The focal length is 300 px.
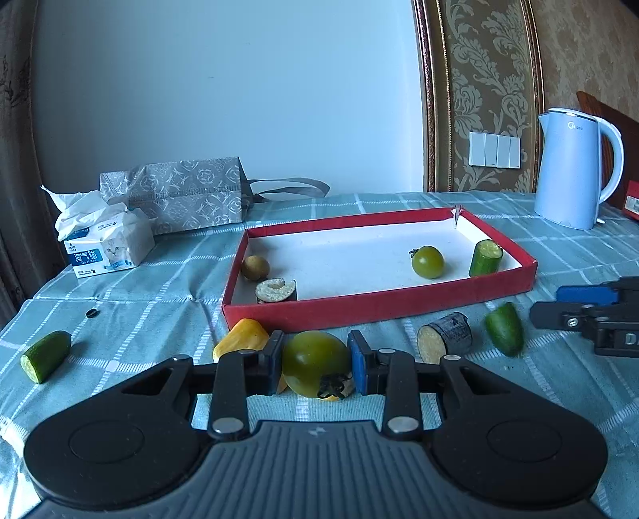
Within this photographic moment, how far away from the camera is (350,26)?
0.581 metres

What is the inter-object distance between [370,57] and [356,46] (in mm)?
45

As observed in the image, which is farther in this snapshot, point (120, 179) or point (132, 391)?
point (120, 179)

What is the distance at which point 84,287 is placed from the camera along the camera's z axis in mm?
344

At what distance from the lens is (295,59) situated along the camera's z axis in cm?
62.7

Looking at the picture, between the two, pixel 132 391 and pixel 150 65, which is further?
pixel 150 65

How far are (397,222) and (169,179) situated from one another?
39.0 cm

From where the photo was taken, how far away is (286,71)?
642mm

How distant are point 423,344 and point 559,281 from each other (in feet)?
0.757

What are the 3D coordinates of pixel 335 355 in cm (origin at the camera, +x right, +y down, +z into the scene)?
(0.8, 4.0, 12.8)

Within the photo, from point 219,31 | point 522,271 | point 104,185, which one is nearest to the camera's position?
point 522,271

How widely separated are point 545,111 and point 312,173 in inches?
28.55

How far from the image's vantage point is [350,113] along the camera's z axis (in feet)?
2.273

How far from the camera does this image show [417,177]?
727mm

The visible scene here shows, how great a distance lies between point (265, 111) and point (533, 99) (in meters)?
0.756

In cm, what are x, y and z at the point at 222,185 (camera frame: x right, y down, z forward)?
(-16.3, -14.0, 49.0)

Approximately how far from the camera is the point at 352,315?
24.4 centimetres

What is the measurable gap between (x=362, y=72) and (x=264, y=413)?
76.8 centimetres

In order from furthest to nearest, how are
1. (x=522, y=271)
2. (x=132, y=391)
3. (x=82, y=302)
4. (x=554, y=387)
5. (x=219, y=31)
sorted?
(x=219, y=31)
(x=82, y=302)
(x=522, y=271)
(x=554, y=387)
(x=132, y=391)

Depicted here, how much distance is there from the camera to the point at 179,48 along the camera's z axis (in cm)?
59.1

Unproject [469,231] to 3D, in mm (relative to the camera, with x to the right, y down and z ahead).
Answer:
(218, -50, 386)

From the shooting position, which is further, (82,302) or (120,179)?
(120,179)

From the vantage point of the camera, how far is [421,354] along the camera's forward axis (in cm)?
20.9
